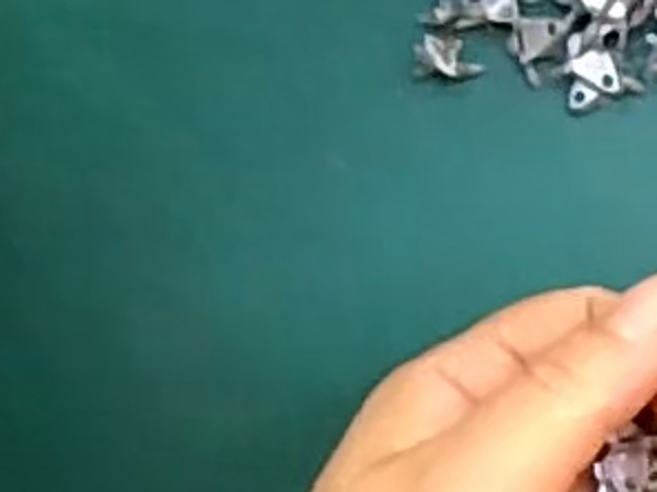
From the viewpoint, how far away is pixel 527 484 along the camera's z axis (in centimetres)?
21.7

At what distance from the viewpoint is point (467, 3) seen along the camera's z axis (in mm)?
283

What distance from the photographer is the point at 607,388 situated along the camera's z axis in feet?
0.736

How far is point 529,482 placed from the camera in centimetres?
21.8
